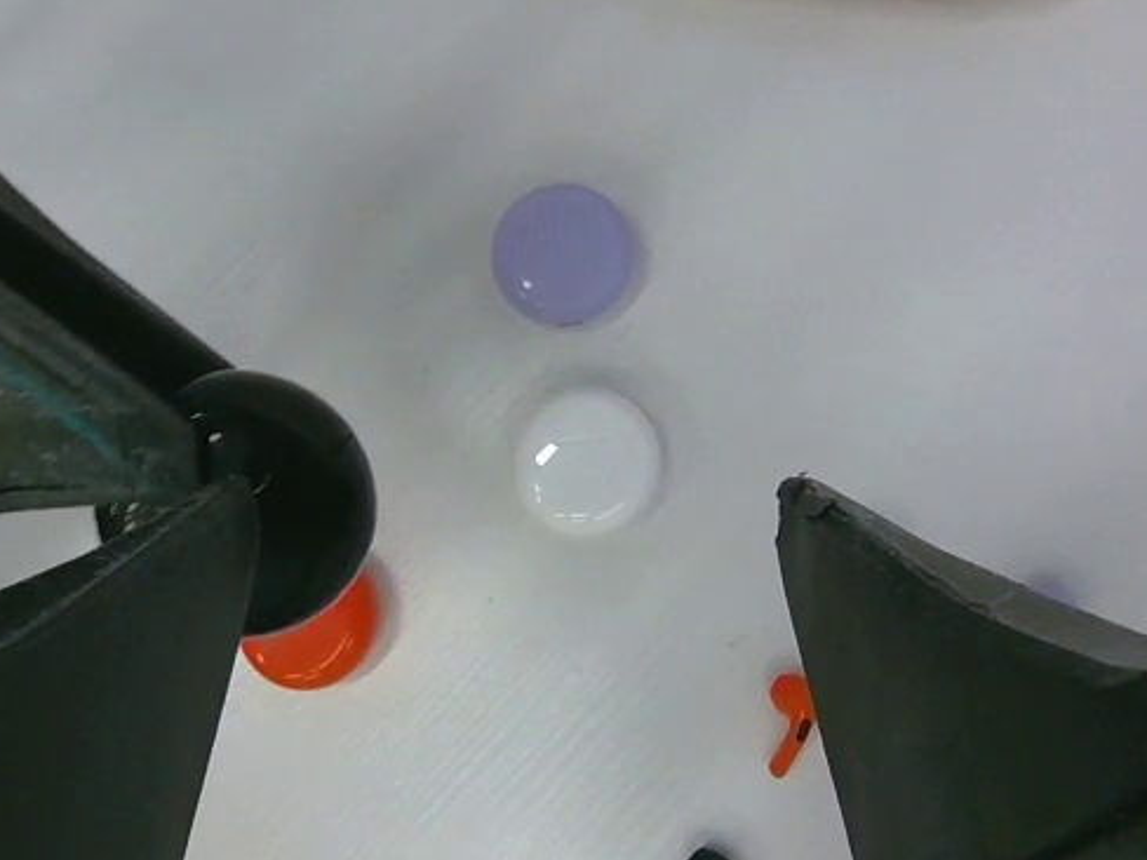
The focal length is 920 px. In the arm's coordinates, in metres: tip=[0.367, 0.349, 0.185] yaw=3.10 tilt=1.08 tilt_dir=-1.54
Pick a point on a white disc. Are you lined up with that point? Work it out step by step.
White disc: pixel (591, 449)
Going straight down, the gripper lands at: (578, 531)
Error right in the picture ≈ 0.005 m
Error up in the picture ≈ 0.026 m
Picture right, in the arm's axes = (cos(yaw), sin(yaw)) = (cos(3.10), sin(3.10)) = (-0.999, 0.042)
Picture up, in the arm's axes = (-sin(yaw), cos(yaw)) = (-0.042, -0.999)
Move = error right × picture right + error up × picture up = 0.005 × (-0.999, 0.042) + 0.026 × (-0.042, -0.999) = (-0.006, -0.026) m
New position = tip + move = (0.367, 0.349) + (-0.006, -0.026) = (0.361, 0.323) m
Length of the move = √((-0.006)² + (-0.026)²) = 0.027 m
Lined up (within 0.02 m)? 0.027 ≥ 0.02, so no
